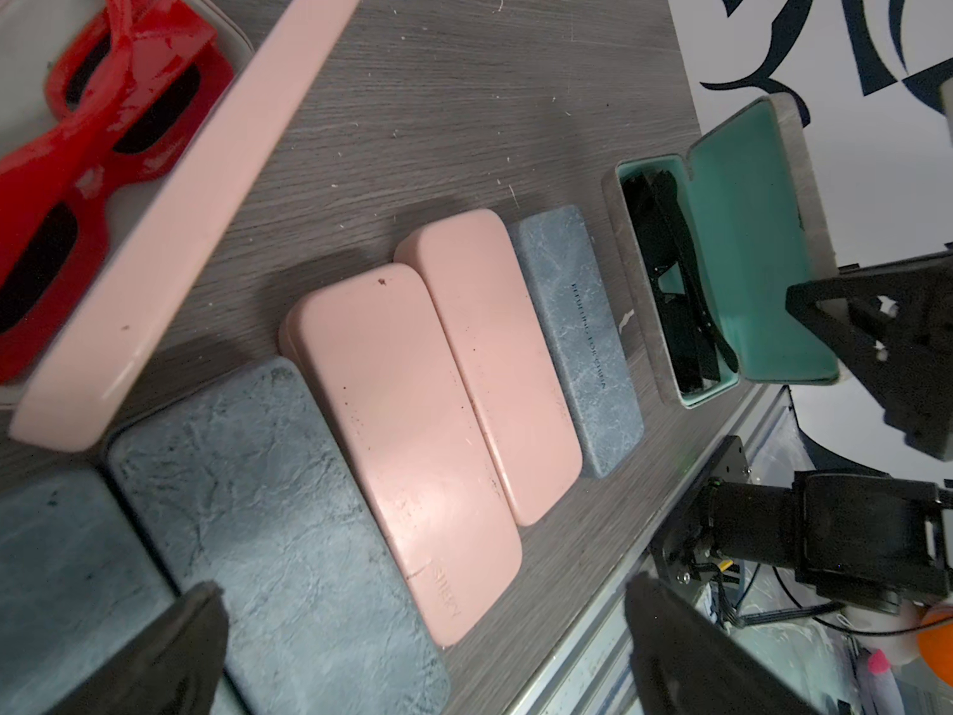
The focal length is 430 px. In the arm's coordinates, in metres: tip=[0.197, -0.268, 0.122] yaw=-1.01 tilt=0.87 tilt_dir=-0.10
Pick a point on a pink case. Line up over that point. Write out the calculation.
Pink case: pixel (360, 334)
Going straight down, the gripper lands at: (300, 547)
Offset right in the image ≈ 0.023 m
Offset up in the image ≈ 0.078 m
Image right, in the arm's axes = (cos(yaw), sin(yaw)) = (cos(-1.01), sin(-1.01)) = (0.532, -0.847)
Image up, in the arm's axes = (-sin(yaw), cos(yaw)) = (0.847, 0.532)
Move = offset right × image right + offset up × image up = 0.023 × (0.532, -0.847) + 0.078 × (0.847, 0.532) = (0.078, 0.022) m
New position = tip + move = (0.197, -0.268) + (0.078, 0.022) = (0.275, -0.246) m
Length of the move = √(0.078² + 0.022²) = 0.081 m
Lined up before the move (within 0.02 m)? 0.081 ≥ 0.02, so no
